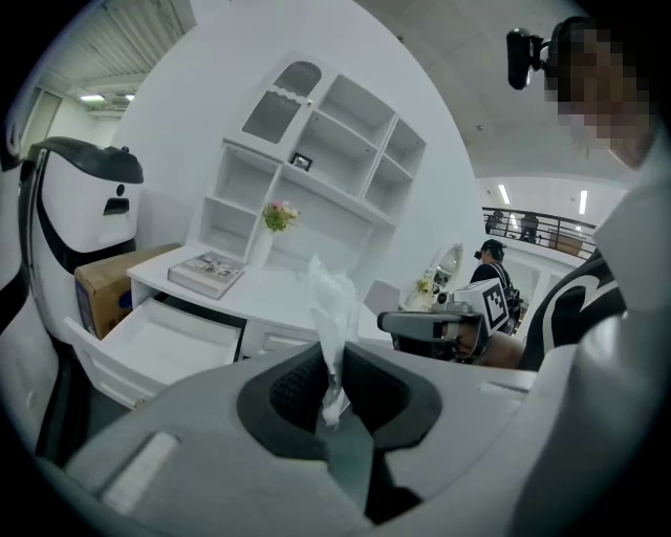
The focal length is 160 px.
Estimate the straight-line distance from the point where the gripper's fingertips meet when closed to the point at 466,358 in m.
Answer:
0.177

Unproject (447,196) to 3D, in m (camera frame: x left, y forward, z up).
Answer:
(-1.141, 1.349, 0.719)

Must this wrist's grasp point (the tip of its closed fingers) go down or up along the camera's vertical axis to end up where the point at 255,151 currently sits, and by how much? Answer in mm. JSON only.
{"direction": "up", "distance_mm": 568}

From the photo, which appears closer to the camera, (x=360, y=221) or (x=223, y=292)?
(x=223, y=292)

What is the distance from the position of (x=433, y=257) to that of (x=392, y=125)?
4.187 feet

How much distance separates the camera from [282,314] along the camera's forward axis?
48.6 cm

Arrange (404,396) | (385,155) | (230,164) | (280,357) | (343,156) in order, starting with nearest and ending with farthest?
(404,396)
(280,357)
(230,164)
(385,155)
(343,156)

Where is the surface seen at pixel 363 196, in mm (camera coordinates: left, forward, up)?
(-149, 806, 379)

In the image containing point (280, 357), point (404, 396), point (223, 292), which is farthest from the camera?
point (223, 292)

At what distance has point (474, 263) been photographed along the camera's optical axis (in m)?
1.888

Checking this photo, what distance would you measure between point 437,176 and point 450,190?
252mm

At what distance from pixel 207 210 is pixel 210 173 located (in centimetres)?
18.2

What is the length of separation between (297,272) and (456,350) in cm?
93.4

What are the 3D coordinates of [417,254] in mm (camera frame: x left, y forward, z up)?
(-779, 1402, 118)

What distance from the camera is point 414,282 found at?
1497 millimetres

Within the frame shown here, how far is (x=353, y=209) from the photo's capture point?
0.981 meters

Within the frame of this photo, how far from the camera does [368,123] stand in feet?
2.897

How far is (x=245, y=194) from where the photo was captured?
808mm

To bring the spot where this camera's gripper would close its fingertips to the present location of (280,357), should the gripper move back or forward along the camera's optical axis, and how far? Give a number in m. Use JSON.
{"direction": "back", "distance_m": 0.033}

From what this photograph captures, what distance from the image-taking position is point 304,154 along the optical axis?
0.850 meters

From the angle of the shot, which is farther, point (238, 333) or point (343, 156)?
point (343, 156)

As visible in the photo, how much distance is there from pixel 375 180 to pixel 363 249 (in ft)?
1.688

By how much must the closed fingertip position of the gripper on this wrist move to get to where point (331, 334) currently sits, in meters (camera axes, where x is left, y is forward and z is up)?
(0.011, -0.011, 0.009)

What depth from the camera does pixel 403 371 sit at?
0.061m

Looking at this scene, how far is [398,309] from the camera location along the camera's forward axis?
1.441 m

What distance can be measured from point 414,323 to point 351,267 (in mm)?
1023

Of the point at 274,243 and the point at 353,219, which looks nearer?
the point at 274,243
